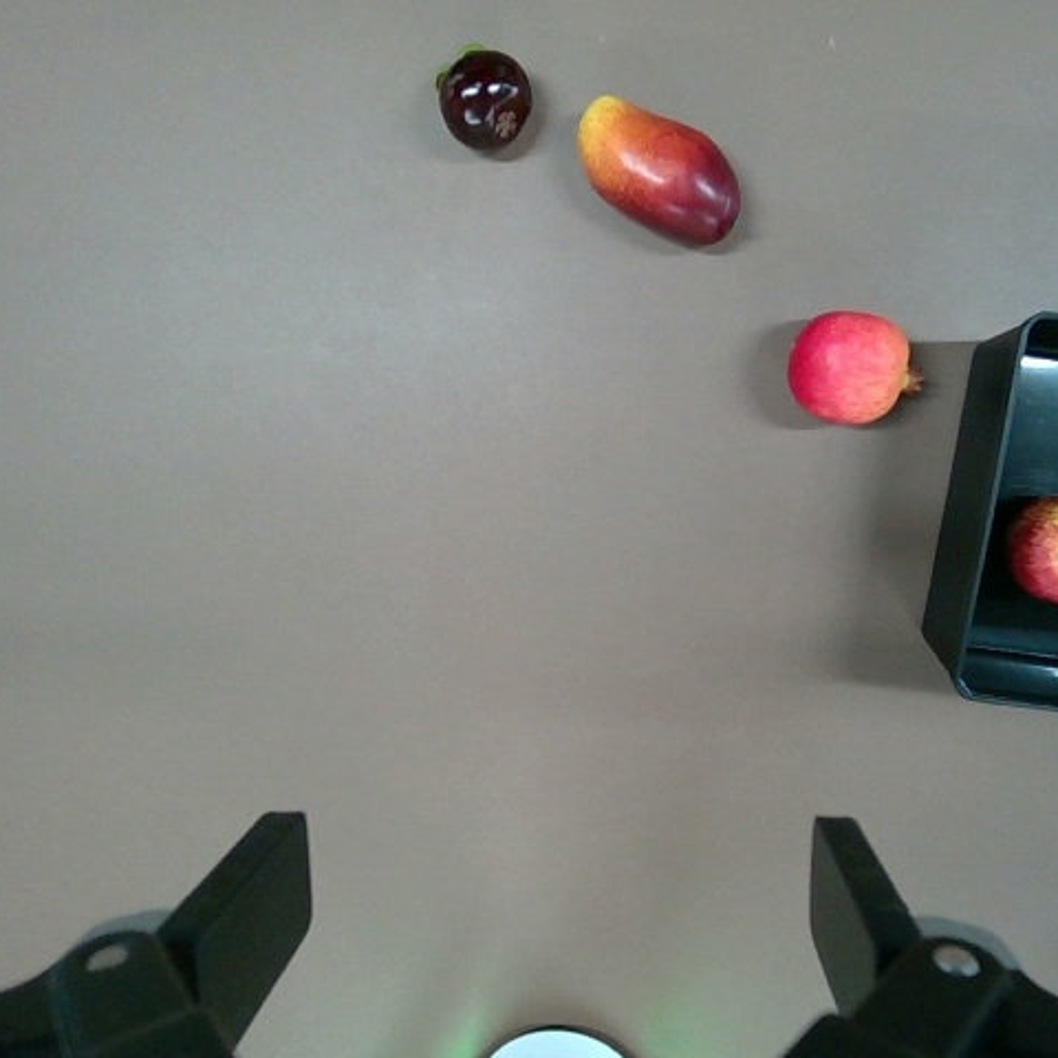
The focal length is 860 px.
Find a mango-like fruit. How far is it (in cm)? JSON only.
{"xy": [660, 170], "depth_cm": 54.2}
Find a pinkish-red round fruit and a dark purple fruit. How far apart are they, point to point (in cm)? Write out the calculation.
Pinkish-red round fruit: at (851, 364), depth ≈ 54.3 cm
Dark purple fruit: at (486, 100), depth ≈ 54.9 cm
Difference in the image plane ≈ 29.1 cm
Depth difference = 54.9 − 54.3 = 0.6 cm
Straight-line distance = √(difference in the image plane² + depth difference²) = √(29.1² + 0.6²) = 29.1 cm
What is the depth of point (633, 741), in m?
0.666
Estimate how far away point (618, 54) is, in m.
0.583
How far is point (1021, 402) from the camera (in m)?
0.608
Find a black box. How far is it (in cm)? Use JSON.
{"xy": [977, 530], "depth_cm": 54.3}
